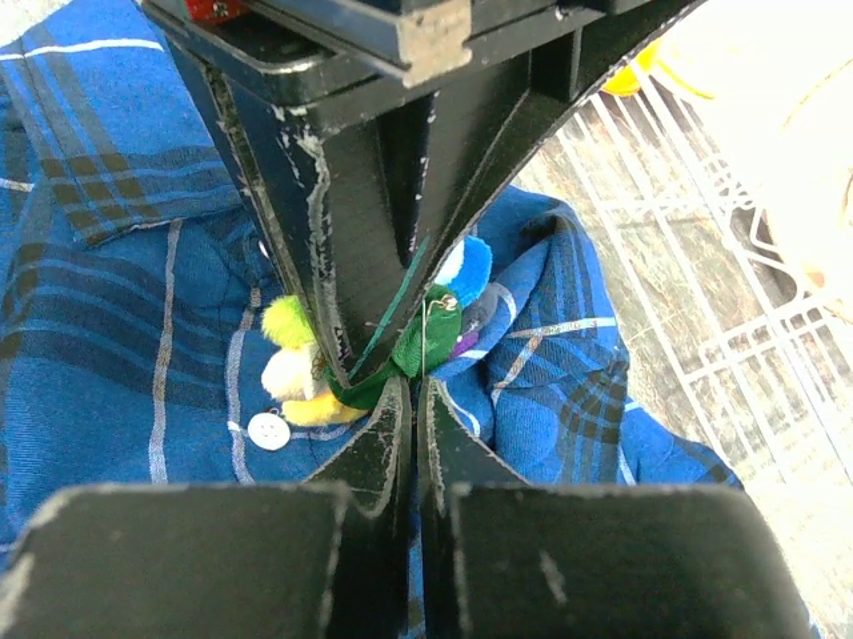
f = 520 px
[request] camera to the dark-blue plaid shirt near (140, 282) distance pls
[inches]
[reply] 6.2
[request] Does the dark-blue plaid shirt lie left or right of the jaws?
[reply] left
